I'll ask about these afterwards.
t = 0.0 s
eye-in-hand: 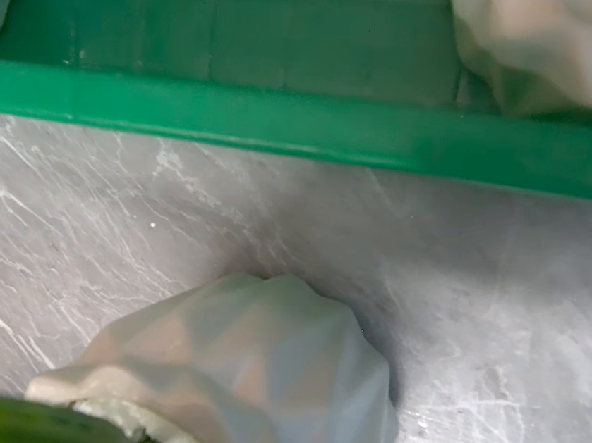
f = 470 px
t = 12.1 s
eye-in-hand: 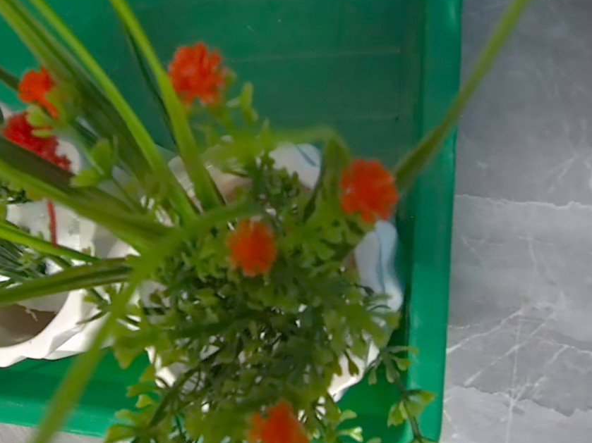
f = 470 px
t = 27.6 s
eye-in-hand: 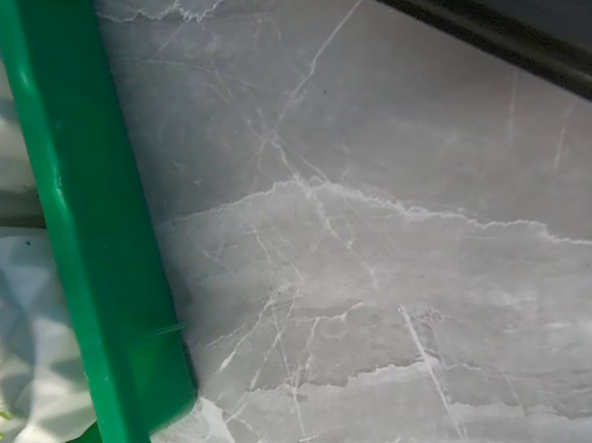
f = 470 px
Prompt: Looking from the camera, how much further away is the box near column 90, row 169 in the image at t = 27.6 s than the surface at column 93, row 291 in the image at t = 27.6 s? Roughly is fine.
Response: about 3 centimetres

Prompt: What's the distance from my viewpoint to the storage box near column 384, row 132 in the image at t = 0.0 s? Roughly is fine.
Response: about 9 centimetres

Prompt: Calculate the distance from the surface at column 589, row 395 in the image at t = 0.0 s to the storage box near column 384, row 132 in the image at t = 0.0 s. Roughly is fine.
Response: about 11 centimetres

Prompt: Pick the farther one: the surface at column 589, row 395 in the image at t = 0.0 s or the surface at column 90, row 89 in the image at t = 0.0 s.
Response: the surface at column 589, row 395 in the image at t = 0.0 s

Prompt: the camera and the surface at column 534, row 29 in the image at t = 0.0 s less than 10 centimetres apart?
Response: yep

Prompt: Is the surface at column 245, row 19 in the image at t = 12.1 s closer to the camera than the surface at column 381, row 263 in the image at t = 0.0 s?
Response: nope

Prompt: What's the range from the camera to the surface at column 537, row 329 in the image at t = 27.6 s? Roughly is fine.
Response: about 16 centimetres

